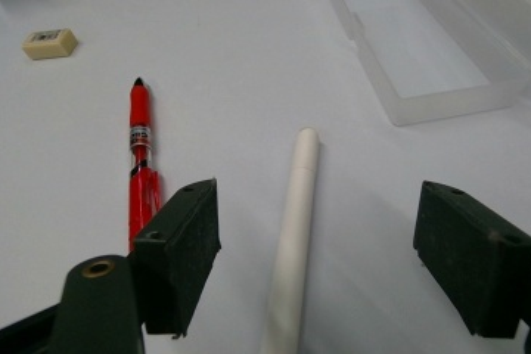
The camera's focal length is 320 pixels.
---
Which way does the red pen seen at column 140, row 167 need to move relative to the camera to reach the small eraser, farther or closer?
Farther.
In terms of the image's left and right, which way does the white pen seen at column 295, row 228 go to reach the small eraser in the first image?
Left.
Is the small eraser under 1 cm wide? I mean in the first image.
No.
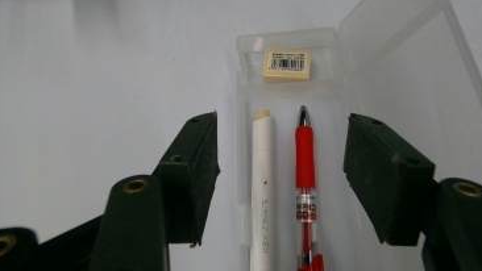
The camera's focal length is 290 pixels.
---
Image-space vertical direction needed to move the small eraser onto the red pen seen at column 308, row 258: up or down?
Down.
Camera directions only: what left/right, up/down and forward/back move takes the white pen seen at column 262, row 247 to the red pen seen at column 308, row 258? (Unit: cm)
Right by 2.5 cm, down by 0.5 cm, back by 0.1 cm.
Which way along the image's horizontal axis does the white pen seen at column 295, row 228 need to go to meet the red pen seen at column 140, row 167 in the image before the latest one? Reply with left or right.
Left.
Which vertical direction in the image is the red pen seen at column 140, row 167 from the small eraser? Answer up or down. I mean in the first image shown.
Down.
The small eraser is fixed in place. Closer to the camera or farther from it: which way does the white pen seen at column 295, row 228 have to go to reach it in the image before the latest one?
Farther.
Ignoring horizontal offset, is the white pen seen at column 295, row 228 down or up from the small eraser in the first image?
Down.
